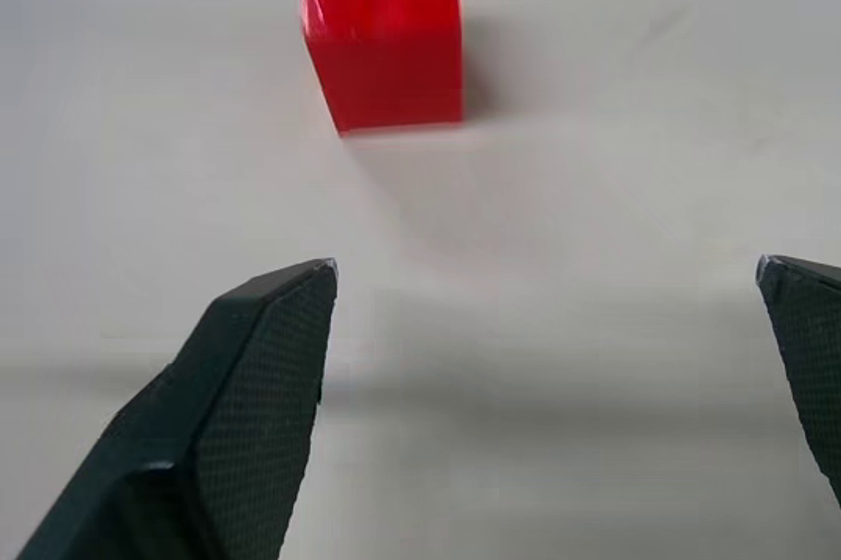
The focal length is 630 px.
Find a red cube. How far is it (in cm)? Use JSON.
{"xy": [384, 16], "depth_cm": 11.5}
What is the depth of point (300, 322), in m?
0.083
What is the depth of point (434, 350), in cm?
11.5
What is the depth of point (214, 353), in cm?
6.6
